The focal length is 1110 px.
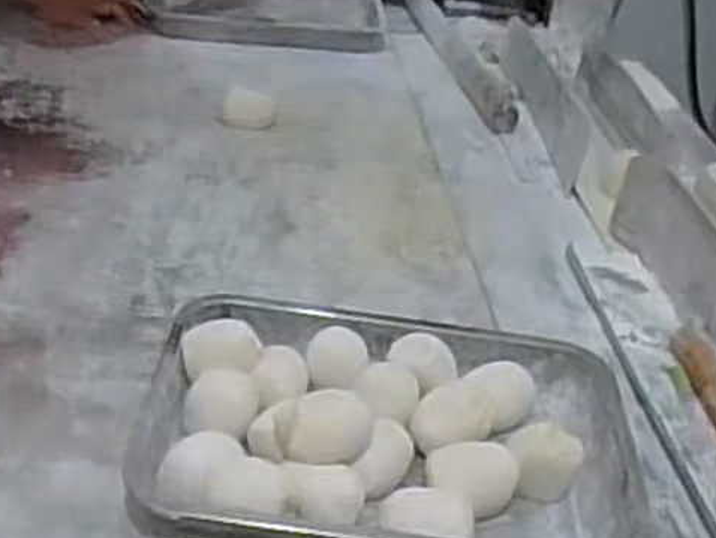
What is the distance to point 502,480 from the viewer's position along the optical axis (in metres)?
0.784

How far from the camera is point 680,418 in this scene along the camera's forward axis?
36.91 inches

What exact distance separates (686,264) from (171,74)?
72.3 centimetres

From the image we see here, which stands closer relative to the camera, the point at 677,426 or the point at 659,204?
the point at 677,426

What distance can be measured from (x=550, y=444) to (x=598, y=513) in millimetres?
62

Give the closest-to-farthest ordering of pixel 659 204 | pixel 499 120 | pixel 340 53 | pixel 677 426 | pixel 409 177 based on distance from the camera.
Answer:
pixel 677 426, pixel 659 204, pixel 409 177, pixel 499 120, pixel 340 53

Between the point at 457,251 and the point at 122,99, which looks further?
the point at 122,99

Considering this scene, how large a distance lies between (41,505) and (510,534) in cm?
32.8

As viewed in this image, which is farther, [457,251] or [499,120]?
[499,120]

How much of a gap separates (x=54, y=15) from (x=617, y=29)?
123.2cm

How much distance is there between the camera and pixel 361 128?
1391 millimetres

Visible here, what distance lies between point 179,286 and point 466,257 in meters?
0.304

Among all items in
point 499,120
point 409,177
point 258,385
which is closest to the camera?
point 258,385

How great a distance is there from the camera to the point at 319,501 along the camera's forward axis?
74.9 centimetres

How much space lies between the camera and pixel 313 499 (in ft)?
2.453

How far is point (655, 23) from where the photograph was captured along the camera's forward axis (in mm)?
2318

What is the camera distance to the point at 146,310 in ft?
3.193

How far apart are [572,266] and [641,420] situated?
0.244m

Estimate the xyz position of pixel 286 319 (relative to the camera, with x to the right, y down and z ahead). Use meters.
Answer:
(-0.060, 0.043, 0.924)

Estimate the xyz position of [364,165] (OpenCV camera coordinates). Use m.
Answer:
(0.007, -0.121, 1.305)

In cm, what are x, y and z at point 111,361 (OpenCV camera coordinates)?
(-20.2, 7.6, 89.8)

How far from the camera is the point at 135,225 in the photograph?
110.1 centimetres

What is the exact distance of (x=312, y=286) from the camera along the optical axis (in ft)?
3.427
